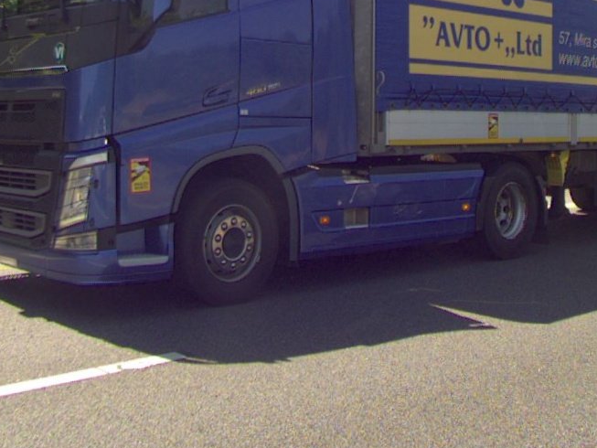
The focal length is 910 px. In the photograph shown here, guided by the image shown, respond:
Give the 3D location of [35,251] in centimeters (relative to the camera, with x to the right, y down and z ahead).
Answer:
(-215, 22, 740)

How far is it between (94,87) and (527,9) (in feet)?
16.8

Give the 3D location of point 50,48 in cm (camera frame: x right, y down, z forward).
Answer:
(-197, -134, 707)

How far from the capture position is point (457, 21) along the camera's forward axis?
882 centimetres

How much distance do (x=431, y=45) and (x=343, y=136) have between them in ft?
4.63

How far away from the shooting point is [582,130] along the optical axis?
1057 cm

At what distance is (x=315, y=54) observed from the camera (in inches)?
303

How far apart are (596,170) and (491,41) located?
14.2 feet

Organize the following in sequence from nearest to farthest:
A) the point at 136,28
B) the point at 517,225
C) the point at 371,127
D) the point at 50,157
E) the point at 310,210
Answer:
the point at 136,28
the point at 50,157
the point at 310,210
the point at 371,127
the point at 517,225

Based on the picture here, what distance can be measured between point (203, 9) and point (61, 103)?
137 centimetres

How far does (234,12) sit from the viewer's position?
23.3ft

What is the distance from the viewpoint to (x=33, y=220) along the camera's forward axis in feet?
24.3

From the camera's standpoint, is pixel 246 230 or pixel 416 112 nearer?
pixel 246 230

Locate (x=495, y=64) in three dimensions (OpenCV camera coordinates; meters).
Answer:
(2.04, -1.59, 9.32)

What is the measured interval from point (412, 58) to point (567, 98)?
272 cm

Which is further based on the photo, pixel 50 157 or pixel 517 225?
pixel 517 225

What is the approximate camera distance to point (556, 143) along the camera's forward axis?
10.2 m

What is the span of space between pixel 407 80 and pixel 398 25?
1.64 ft

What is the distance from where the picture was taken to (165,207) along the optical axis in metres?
6.77

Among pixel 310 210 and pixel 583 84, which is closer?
pixel 310 210

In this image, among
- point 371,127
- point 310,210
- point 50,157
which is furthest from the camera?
point 371,127

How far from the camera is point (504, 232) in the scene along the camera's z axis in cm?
970

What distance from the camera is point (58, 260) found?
23.3ft
